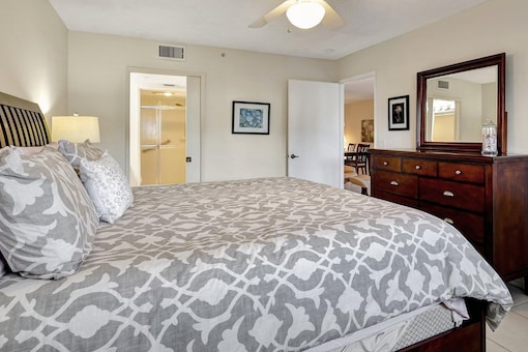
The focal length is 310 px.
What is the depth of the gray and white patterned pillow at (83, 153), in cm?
158.9
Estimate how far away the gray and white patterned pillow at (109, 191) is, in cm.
149.8
